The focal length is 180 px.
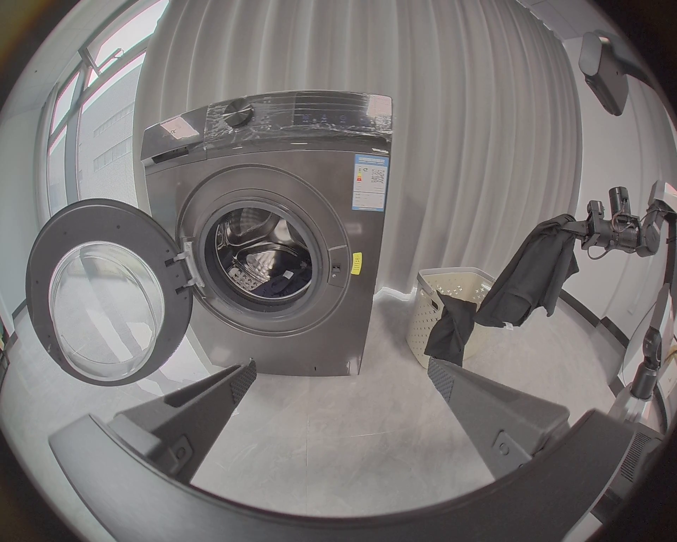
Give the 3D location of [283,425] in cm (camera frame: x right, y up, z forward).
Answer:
(-17.3, -49.6, 46.1)

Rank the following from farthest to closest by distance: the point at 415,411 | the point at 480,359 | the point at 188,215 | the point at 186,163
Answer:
the point at 480,359
the point at 415,411
the point at 188,215
the point at 186,163

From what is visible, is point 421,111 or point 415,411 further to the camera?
point 421,111

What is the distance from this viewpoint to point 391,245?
106.1cm

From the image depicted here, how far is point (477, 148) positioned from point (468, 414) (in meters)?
1.274

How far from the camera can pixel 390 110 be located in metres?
0.272

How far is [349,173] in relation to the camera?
0.329 meters

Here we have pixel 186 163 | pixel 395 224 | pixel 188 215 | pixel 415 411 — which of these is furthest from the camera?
pixel 395 224

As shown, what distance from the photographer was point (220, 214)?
355mm

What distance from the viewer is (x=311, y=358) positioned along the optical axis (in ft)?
1.864

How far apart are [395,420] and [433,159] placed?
3.696ft

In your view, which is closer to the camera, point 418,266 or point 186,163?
point 186,163

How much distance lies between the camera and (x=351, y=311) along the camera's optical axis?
48.3cm

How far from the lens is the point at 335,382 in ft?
2.039

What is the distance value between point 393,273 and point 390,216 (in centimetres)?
38.0

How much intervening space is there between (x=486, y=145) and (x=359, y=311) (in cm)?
116.4

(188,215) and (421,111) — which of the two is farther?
(421,111)

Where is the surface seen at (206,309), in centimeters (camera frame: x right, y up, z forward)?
(-39.1, -11.7, 46.6)

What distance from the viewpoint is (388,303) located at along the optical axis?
1080mm

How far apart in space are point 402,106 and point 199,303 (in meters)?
1.166

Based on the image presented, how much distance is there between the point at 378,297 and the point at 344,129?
0.984 meters

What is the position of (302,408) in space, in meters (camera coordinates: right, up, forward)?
(-0.122, -0.467, 0.523)

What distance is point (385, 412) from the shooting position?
0.515 metres
